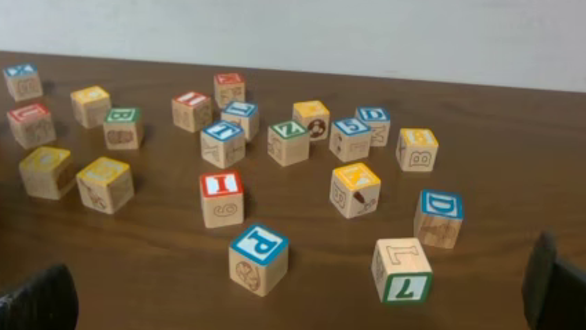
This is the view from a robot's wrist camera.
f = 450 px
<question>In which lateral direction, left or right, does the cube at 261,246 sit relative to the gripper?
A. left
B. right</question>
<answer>A</answer>
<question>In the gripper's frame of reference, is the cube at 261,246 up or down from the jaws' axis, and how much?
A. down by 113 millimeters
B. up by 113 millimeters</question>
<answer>A</answer>
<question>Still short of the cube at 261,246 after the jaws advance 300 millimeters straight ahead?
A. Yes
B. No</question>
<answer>B</answer>
